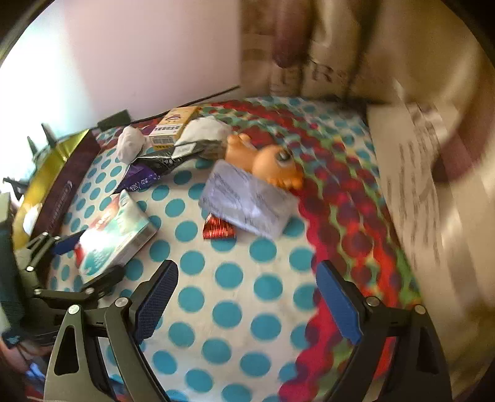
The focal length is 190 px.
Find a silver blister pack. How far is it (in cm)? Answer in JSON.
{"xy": [247, 204], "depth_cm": 16.0}
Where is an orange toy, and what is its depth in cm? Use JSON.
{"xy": [266, 158], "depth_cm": 16.8}
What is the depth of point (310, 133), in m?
0.255
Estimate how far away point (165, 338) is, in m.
0.125
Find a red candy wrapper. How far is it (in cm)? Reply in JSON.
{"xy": [217, 230], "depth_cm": 16.9}
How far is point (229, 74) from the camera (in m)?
0.291
